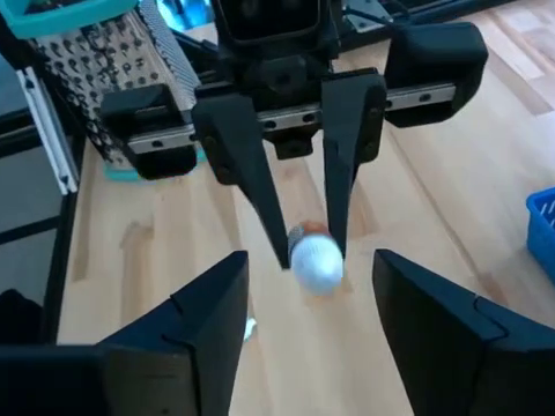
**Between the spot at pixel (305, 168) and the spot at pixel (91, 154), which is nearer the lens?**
The spot at pixel (305, 168)

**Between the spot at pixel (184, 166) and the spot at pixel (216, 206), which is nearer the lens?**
The spot at pixel (184, 166)

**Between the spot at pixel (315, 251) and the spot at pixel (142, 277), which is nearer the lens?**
The spot at pixel (315, 251)

